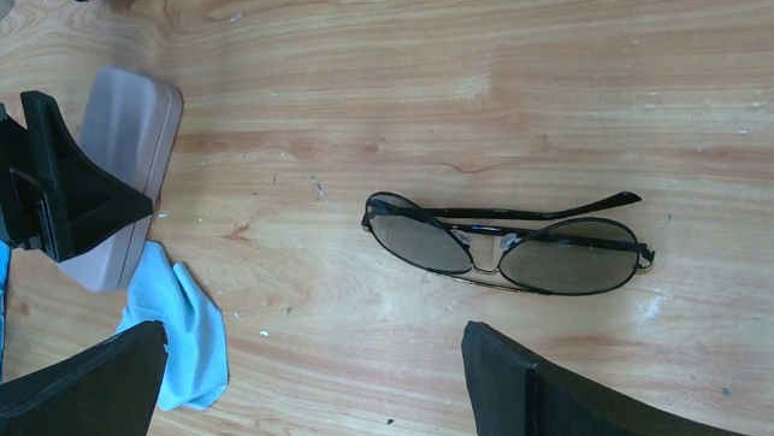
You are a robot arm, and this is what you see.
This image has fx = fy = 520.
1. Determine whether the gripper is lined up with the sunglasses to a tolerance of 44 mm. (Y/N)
N.
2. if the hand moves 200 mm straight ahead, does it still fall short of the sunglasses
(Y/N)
N.
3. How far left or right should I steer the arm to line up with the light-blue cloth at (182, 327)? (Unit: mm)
Left by 103 mm.
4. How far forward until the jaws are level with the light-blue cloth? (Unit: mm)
~126 mm.
